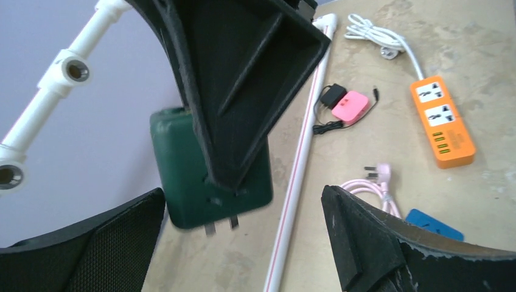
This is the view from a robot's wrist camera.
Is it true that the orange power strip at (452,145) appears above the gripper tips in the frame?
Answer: Yes.
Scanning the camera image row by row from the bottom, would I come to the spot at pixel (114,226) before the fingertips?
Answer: Yes.
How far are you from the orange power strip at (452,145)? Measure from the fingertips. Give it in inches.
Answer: 14.9 inches.
